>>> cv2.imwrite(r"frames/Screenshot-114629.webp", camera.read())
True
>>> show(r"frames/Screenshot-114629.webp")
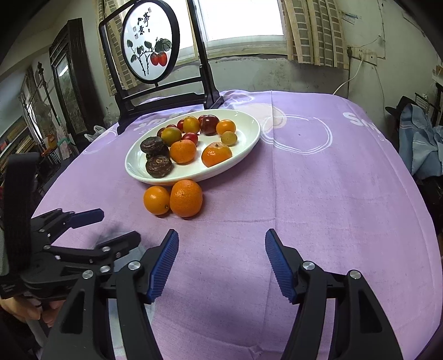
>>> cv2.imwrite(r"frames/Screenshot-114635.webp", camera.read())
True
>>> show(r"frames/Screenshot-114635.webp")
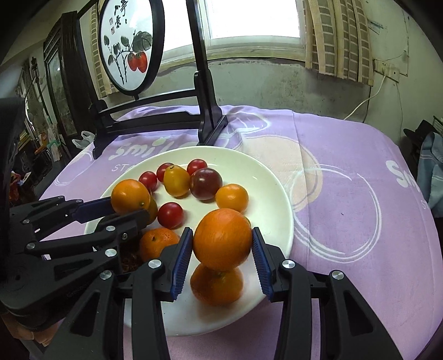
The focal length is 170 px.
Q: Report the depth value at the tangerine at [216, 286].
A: The camera is separated from the tangerine at [216, 286] by 0.113 m.
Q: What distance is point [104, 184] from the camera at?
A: Point [104, 184] appears at a camera distance of 0.277 m.
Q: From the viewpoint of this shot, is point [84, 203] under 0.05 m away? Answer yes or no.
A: No.
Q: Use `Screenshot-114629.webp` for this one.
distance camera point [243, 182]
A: Point [243, 182] appears at a camera distance of 0.234 m.
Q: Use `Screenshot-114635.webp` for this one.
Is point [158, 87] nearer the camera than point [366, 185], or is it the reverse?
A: Comparing point [158, 87] with point [366, 185], the nearer to the camera is point [366, 185].
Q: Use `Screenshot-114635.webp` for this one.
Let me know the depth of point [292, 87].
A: Looking through the camera, point [292, 87] is about 0.713 m away.
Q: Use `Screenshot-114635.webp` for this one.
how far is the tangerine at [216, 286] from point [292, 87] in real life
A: The vector from point [292, 87] to the tangerine at [216, 286] has a length of 0.919 m.
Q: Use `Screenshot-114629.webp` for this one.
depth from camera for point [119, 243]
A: Point [119, 243] is at a depth of 0.132 m.
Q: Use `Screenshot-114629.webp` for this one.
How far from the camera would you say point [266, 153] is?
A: Seen from the camera, point [266, 153] lies at a depth of 0.263 m.
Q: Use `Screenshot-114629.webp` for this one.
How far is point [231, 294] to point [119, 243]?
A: The straight-line distance between point [231, 294] and point [119, 243] is 0.115 m.
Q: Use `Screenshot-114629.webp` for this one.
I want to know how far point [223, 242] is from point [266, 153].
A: Point [266, 153] lies at a distance from point [223, 242] of about 0.158 m.
